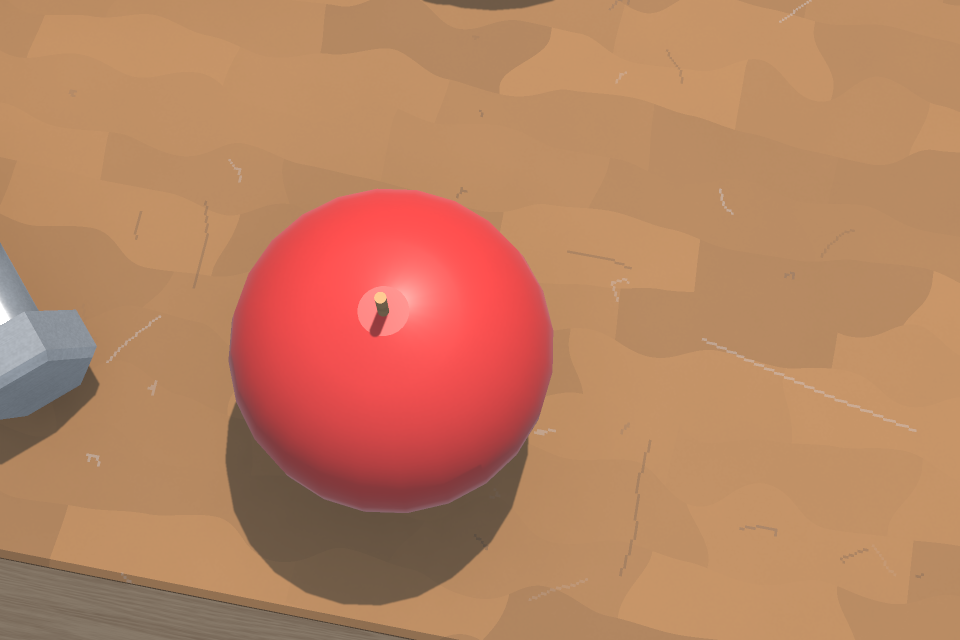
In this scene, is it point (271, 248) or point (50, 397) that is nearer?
point (271, 248)

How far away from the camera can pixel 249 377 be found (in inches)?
11.18

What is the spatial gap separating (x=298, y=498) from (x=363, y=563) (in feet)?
0.08

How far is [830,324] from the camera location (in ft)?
1.14

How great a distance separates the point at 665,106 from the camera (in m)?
0.36

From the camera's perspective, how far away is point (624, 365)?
34.3 centimetres

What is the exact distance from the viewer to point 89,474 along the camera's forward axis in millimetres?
334

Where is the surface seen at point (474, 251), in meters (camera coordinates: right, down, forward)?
(-0.001, -0.015, 0.284)

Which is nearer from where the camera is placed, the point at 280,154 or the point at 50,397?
the point at 50,397

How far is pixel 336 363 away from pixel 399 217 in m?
0.04

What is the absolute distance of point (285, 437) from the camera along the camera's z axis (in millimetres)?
282

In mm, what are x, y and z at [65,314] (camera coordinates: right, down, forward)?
(-105, -1, 325)

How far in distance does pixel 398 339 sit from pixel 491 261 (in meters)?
0.03

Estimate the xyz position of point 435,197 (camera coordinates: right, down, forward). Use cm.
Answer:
(-1.0, -2.9, 30.0)

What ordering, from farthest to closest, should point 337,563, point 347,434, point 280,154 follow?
point 280,154 > point 337,563 > point 347,434

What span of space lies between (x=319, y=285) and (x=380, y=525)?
0.270 ft

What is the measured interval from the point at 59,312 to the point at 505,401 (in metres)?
0.12

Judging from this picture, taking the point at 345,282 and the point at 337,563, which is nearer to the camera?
the point at 345,282

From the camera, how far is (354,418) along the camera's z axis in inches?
10.73

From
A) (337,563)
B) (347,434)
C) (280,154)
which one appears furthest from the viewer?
(280,154)

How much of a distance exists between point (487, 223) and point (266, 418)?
2.66 inches

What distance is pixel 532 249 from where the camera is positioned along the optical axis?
1.152 ft

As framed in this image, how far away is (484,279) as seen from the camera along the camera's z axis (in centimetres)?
28.1
